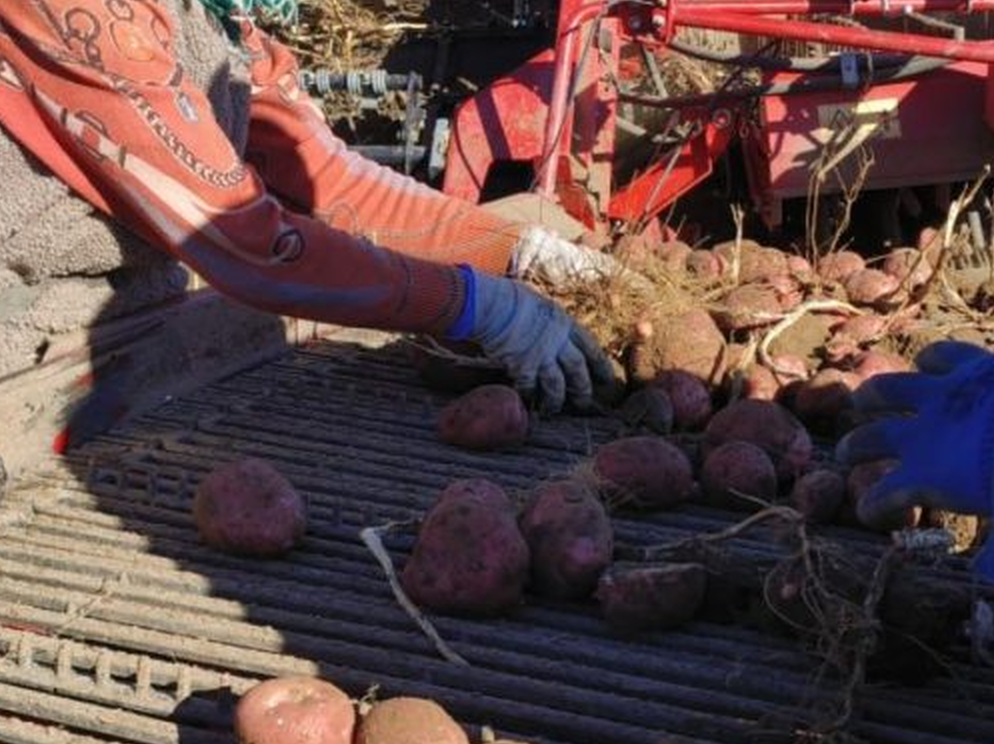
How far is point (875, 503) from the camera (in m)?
2.566
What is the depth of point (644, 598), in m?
2.301
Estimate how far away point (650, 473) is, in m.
2.686
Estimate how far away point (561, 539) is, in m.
2.404
